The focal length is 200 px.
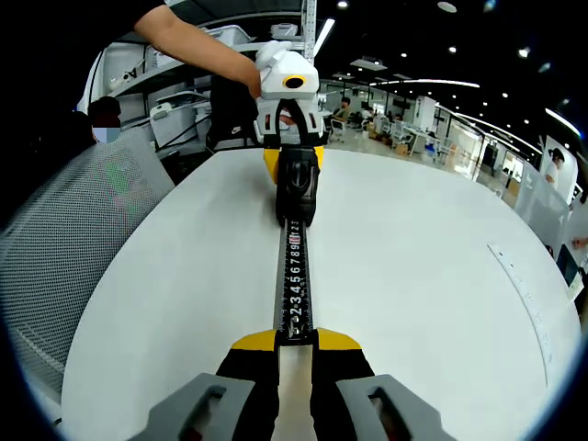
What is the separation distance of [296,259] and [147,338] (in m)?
0.150

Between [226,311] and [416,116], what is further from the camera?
[416,116]

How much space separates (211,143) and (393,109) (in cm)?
565.9

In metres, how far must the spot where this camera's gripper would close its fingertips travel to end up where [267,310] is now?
0.032

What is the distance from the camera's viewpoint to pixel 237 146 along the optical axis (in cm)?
97.2

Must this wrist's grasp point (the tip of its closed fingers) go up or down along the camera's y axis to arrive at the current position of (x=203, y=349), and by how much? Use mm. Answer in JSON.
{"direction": "down", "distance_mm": 21}

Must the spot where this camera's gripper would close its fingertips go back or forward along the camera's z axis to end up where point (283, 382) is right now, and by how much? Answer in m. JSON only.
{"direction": "back", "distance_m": 0.025}

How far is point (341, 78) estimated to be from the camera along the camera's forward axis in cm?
415.5

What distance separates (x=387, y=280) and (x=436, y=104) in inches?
240.00

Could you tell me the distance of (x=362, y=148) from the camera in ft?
11.906

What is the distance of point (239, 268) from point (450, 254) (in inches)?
10.34

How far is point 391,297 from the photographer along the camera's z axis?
0.155 meters

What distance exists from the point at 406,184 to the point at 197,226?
1.354 ft

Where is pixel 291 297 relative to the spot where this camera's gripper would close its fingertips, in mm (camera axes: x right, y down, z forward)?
(-7, -16, 12)

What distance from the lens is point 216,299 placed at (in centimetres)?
14.7

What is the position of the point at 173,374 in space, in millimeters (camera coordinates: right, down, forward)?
(-88, 99, 91)

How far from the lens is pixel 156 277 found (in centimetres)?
15.6

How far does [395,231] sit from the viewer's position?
0.765 ft

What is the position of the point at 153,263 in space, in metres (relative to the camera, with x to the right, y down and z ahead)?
(-0.156, 0.031, 0.170)

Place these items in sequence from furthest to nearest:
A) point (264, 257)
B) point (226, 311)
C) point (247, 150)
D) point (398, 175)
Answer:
point (247, 150)
point (398, 175)
point (264, 257)
point (226, 311)

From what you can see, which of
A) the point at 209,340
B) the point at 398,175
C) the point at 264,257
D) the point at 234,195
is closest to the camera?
the point at 209,340

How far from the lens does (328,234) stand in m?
0.221

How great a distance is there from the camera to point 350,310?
5.76 inches

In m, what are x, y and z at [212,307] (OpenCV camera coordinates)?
(-0.068, 0.059, 0.141)

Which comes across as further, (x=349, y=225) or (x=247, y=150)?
(x=247, y=150)

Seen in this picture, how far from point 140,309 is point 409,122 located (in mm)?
6120
